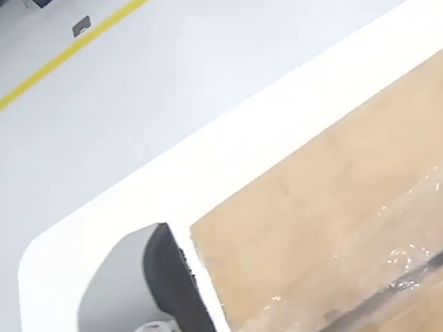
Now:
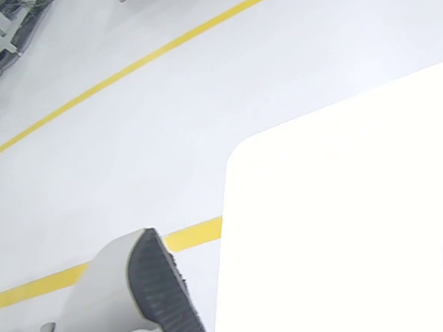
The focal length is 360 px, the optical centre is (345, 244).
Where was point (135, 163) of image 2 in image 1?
out of view
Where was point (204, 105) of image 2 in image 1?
[31, 181]
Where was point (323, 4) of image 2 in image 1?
[141, 48]
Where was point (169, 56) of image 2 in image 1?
out of view
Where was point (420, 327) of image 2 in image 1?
out of view
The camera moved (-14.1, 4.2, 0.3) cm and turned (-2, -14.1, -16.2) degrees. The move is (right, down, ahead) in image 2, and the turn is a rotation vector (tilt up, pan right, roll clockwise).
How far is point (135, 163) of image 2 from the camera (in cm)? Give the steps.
Same point in image 1: out of view, so can't triangulate
Depth by eye ≈ 184.7 cm
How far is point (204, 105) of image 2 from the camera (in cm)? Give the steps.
Same point in image 1: (31, 181)
Lens distortion: too large to triangulate
Depth by eye ≈ 182.1 cm
